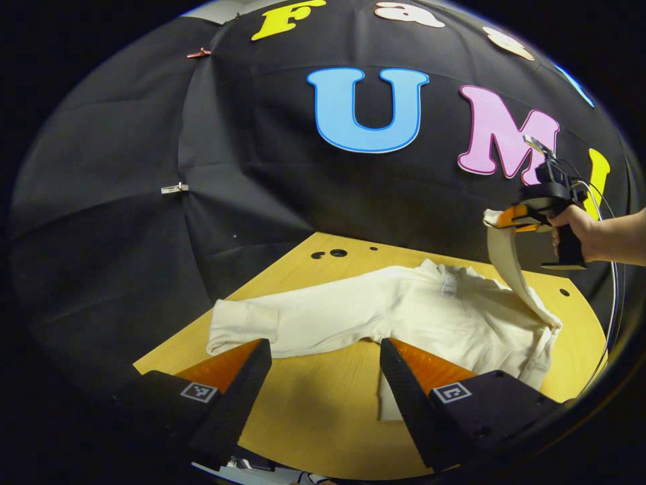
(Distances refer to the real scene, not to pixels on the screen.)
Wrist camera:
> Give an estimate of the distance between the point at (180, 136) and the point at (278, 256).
62.7 cm
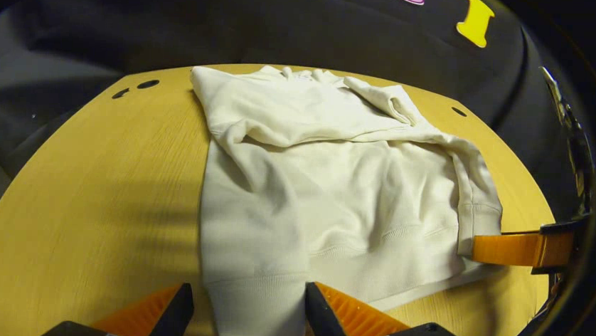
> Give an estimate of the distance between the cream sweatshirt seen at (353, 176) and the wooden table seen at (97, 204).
25.2 cm
